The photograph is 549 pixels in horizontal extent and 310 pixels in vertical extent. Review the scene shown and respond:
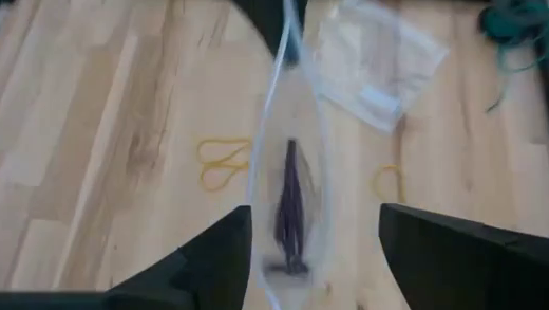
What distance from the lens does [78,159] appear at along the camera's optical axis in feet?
1.301

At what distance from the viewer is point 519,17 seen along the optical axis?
0.416 m

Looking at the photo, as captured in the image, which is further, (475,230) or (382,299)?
(382,299)

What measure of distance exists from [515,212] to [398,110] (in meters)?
0.170

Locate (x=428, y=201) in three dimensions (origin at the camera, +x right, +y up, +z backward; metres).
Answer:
(0.170, -0.051, -0.372)

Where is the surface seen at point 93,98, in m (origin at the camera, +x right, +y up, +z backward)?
(-0.222, 0.069, -0.424)

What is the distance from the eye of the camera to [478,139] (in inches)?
15.59

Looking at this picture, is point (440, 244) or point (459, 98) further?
point (459, 98)

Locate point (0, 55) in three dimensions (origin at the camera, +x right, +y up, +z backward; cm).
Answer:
(-35.4, 12.8, -44.8)

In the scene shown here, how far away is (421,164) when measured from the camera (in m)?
0.386

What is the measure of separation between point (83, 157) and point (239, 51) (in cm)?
22.6

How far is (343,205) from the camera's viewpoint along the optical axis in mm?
372

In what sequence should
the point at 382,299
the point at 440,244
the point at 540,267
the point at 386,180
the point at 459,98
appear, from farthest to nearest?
the point at 459,98, the point at 386,180, the point at 382,299, the point at 440,244, the point at 540,267

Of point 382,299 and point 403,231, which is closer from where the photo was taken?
point 403,231

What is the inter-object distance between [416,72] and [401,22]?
0.256ft

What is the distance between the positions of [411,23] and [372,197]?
0.249 meters

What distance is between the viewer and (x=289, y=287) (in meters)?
0.344

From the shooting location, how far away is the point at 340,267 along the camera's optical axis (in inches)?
13.78

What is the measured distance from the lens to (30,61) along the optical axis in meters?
0.444

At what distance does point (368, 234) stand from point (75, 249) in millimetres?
311

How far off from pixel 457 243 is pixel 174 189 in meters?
0.345

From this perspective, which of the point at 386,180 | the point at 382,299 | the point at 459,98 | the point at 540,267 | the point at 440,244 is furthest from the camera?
the point at 459,98

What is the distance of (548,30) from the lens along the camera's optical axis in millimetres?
416
